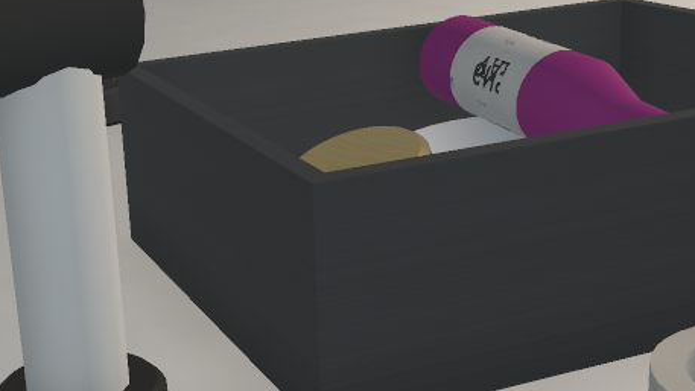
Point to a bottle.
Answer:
[523, 79]

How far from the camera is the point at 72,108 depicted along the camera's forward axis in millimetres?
470

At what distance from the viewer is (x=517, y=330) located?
588mm

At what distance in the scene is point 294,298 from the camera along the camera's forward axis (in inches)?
21.93

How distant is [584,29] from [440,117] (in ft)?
0.43

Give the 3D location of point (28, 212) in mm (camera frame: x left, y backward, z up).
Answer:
(129, -481, -7)

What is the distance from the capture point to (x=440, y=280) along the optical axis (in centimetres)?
56.0

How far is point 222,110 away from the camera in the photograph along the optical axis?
2.634 feet

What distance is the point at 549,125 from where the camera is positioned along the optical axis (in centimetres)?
71.6

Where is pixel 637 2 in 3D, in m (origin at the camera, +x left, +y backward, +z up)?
(-0.212, -0.915, 0.142)

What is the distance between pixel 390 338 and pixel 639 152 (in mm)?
150

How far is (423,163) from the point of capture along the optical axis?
53.9 centimetres

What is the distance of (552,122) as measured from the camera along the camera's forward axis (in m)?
0.71
